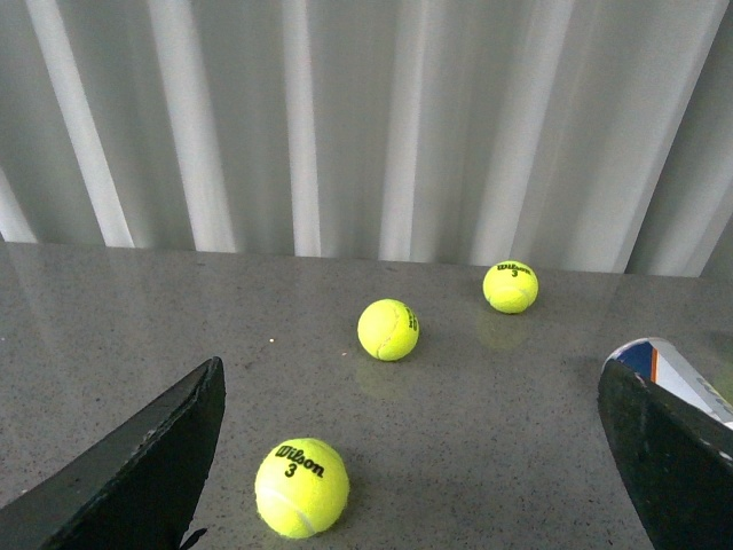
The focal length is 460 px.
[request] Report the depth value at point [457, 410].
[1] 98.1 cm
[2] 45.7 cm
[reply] [2]
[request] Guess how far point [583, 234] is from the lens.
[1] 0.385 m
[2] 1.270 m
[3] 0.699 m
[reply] [3]
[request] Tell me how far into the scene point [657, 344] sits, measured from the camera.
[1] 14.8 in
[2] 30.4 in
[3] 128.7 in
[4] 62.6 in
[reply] [1]
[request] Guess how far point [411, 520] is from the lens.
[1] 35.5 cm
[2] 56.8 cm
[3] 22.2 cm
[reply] [1]
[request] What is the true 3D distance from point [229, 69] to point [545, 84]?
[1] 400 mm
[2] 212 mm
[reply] [1]
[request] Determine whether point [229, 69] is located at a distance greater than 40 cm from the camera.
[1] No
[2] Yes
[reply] [2]
